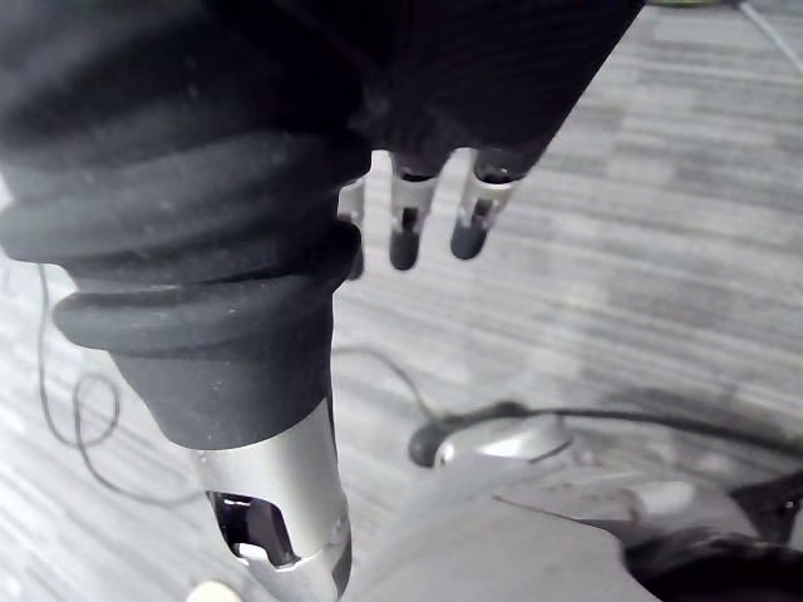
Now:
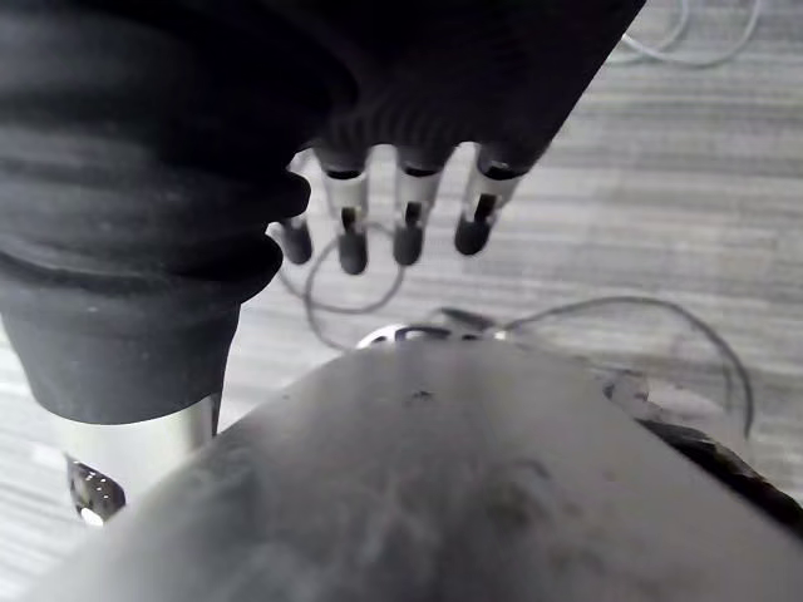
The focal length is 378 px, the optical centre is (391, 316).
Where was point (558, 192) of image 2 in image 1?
[647, 251]
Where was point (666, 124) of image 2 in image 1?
[793, 194]
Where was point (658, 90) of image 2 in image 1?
[790, 152]
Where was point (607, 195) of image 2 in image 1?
[705, 263]
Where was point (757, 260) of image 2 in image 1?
out of view
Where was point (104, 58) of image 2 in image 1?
on the gripper
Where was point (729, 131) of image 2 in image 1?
out of view
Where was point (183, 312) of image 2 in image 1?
on the gripper
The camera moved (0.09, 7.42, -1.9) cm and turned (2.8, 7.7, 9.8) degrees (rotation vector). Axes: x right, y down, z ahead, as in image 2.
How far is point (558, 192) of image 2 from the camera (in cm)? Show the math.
Same point in image 1: (647, 251)
Lens distortion: small
With the camera's turn undone = (647, 251) rotated by (-2.8, -7.7, -9.8) degrees = (565, 239)
Shift in y = 239 - 192 = 47 px
Pixels from centre = 239 - 316 = -77 px
Depth = (focal length * move down - pixels from centre * move ahead) / shift = (378 * 7.42 - (-77) * (-1.9)) / 47 = (2804.76 - 146.3) / 47 = 2658.46 / 47 = 56.6 cm
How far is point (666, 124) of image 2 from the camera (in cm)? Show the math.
Same point in image 1: (793, 194)
Lens distortion: too large to triangulate
Estimated depth ~ 55.0 cm
